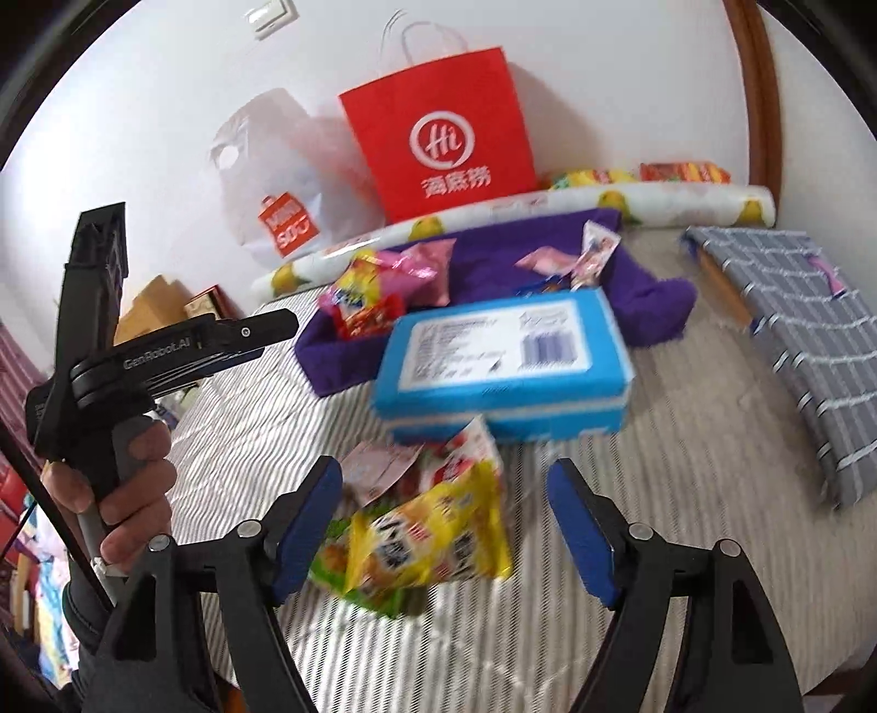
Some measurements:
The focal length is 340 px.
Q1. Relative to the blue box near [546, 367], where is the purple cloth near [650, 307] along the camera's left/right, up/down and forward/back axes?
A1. right by 10.0 cm, up by 4.7 cm, forward by 3.9 cm

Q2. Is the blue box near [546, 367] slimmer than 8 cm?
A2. no

